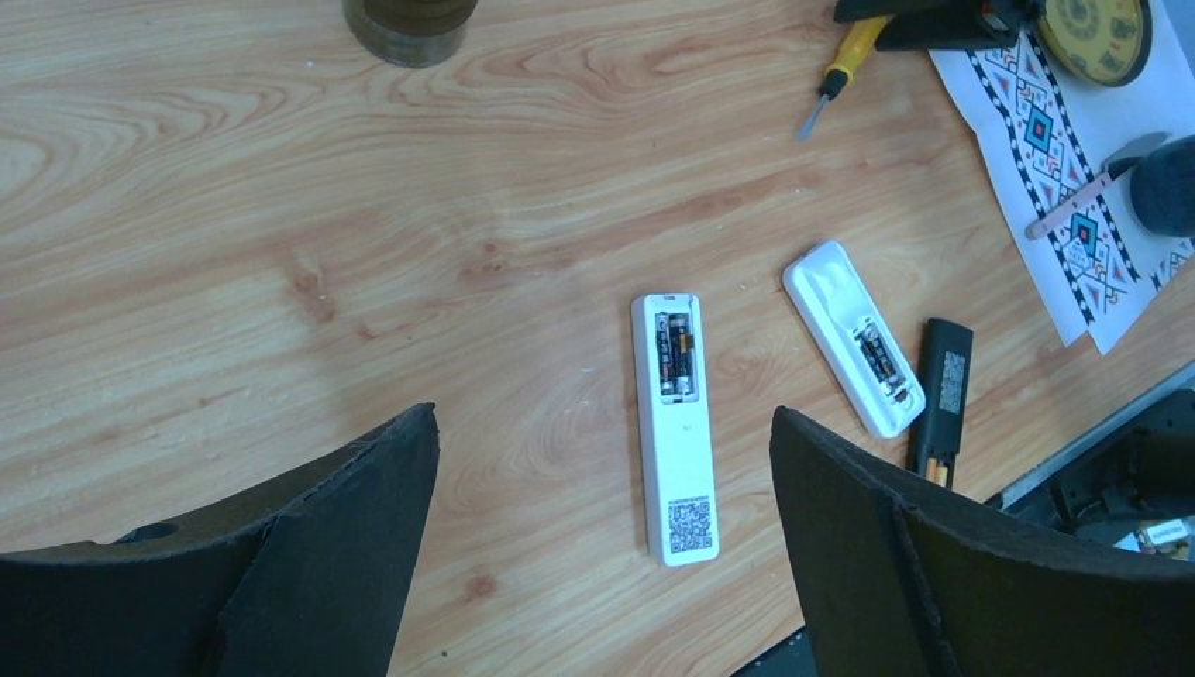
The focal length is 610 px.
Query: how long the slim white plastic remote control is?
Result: My estimate is 14.8 centimeters.
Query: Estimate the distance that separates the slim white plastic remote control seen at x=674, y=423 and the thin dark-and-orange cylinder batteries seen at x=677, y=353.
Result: I'd say 3.9 centimeters.
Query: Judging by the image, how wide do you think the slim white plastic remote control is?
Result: It's about 3.9 centimeters across.
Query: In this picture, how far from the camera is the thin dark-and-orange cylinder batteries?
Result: Approximately 34.1 centimeters.
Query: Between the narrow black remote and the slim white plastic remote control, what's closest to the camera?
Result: The slim white plastic remote control is closer.
